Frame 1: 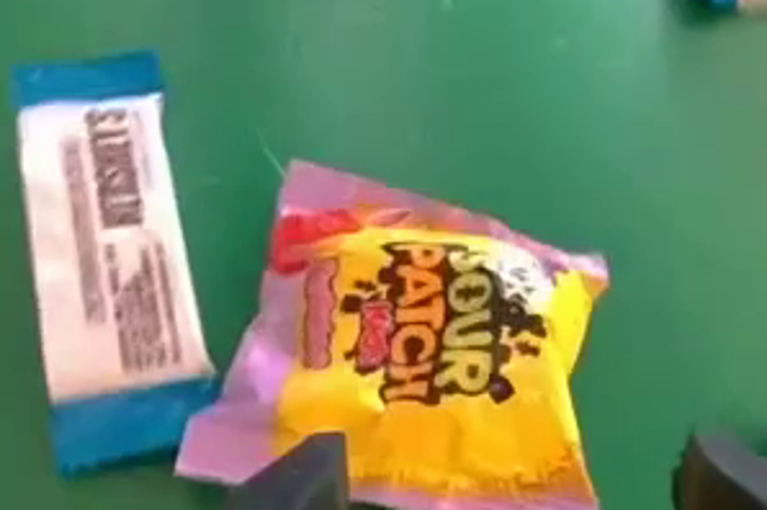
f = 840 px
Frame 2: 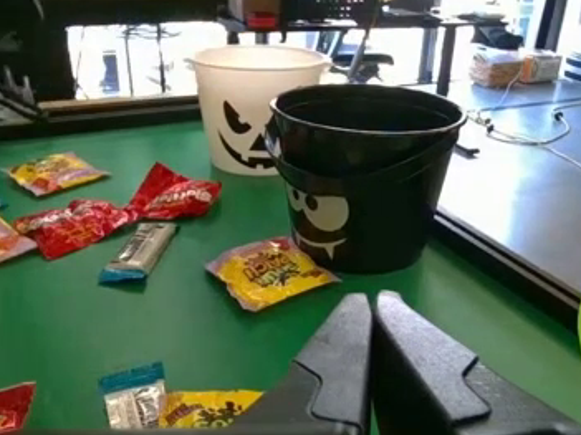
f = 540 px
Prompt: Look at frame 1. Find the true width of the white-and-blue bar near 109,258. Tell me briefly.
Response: To fit around the white-and-blue bar near 109,258, the fingers should spread 0.030 m.

